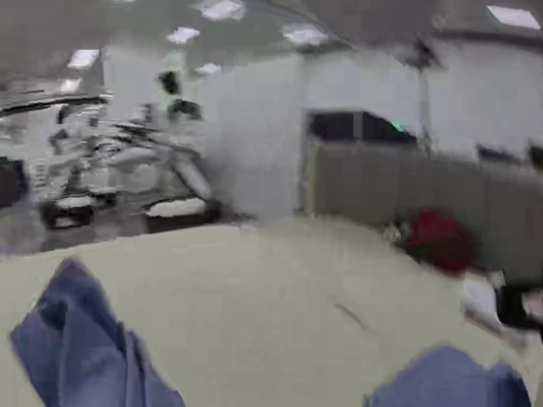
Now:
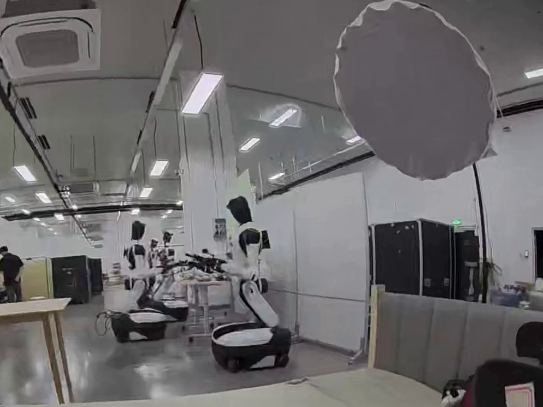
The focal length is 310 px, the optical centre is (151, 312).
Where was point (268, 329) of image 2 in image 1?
[200, 199]
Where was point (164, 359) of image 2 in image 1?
[96, 240]
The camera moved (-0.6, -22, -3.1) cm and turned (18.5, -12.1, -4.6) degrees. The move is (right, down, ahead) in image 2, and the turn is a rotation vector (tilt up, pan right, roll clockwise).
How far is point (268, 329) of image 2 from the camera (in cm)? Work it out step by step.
Match in image 1: (200, 199)
Lens distortion: too large to triangulate
Estimated depth ≈ 263.6 cm
